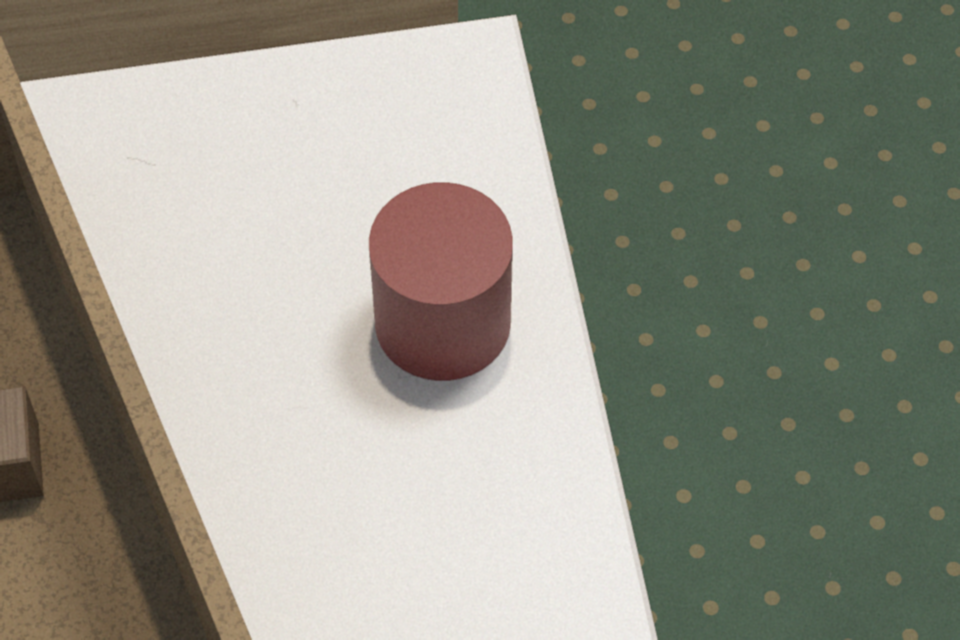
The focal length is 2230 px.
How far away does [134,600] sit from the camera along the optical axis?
68.2 centimetres

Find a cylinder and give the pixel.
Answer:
[441,280]

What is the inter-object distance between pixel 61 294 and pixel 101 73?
0.306 ft

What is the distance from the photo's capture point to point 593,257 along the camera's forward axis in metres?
1.693

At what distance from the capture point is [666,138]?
174.9 centimetres

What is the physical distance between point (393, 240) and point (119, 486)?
11.6cm

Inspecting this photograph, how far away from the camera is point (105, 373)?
684 mm

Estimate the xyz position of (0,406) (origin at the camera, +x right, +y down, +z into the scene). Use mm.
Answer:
(-148, 27, 686)

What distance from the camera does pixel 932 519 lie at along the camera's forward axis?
158.2cm

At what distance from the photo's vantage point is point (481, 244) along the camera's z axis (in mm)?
693

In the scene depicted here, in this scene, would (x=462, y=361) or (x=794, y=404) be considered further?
(x=794, y=404)

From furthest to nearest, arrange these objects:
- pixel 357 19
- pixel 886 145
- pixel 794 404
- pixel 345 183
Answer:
pixel 886 145 > pixel 794 404 > pixel 357 19 > pixel 345 183

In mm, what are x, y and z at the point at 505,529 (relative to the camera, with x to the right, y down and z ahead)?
(8, 66, 697)

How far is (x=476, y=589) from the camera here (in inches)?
27.04

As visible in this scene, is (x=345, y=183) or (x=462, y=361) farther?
(x=345, y=183)

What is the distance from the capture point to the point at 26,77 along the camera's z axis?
1.105 meters

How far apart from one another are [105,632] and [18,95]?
16.8 cm

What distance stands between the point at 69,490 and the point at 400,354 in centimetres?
11.3
